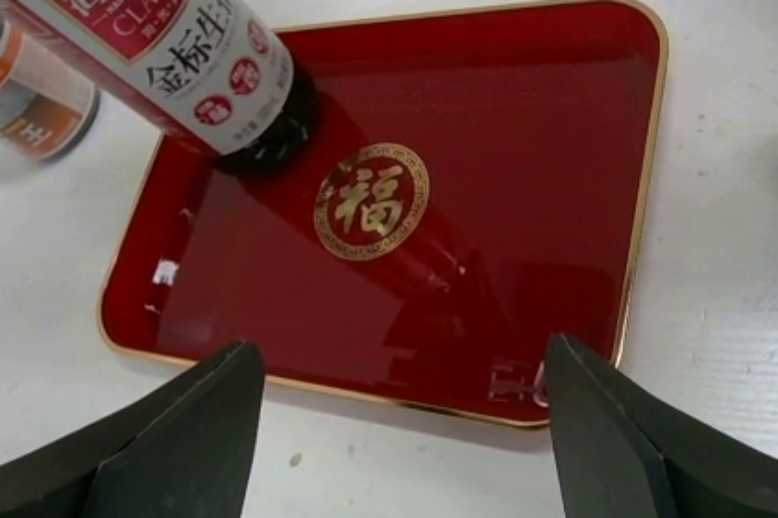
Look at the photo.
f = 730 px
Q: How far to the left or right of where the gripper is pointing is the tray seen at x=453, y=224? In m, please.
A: 0.016 m right, roughly.
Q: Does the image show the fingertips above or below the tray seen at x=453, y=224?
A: In the image, the fingertips are below the tray seen at x=453, y=224.
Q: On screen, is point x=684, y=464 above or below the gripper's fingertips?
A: In the image, point x=684, y=464 is below the gripper's fingertips.
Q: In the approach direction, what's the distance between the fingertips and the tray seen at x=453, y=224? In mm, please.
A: 114 mm more.
